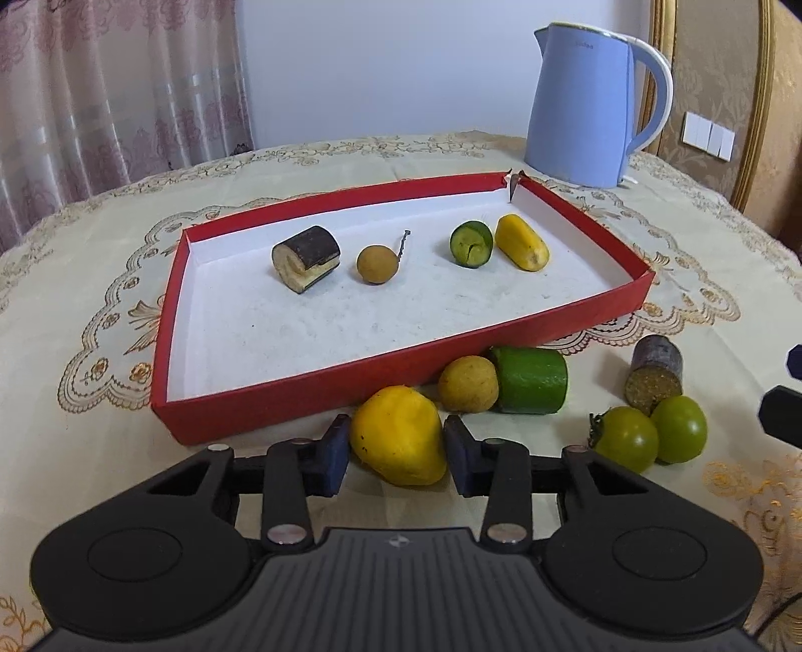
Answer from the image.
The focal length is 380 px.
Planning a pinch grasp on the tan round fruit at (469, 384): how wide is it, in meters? roughly 0.03 meters
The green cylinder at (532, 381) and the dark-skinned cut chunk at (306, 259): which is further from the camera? the dark-skinned cut chunk
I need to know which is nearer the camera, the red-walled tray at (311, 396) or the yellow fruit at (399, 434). the yellow fruit
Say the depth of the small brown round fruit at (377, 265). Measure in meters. roughly 0.24 meters
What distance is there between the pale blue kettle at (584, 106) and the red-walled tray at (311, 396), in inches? roughly 19 inches
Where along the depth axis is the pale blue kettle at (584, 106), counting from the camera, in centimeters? roughly 38 centimeters
